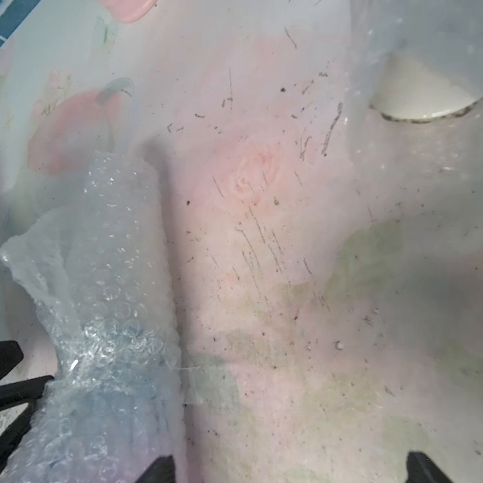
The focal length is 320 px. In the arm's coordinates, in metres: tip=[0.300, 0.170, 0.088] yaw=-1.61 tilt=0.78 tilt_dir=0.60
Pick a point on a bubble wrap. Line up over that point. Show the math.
Bubble wrap: at (87, 262)
Going straight down, the gripper lands at: (362, 412)
Offset right in the image ≈ -0.140 m
Offset up in the image ≈ 0.073 m
Image right, in the arm's axes = (cos(yaw), sin(yaw)) = (cos(-1.61), sin(-1.61)) = (-0.039, -0.999)
Image up, in the arm's axes = (-sin(yaw), cos(yaw)) = (0.999, -0.039)
Move = offset right * image right + offset up * image up = -0.140 * (-0.039, -0.999) + 0.073 * (0.999, -0.039) = (0.078, 0.137) m
New position = tip + move = (0.300, 0.170) + (0.078, 0.137) = (0.378, 0.307) m
Distance to move = sqrt(0.078^2 + 0.137^2) = 0.158 m
Lined up to begin with (within 0.02 m)? 0.158 >= 0.02, so no
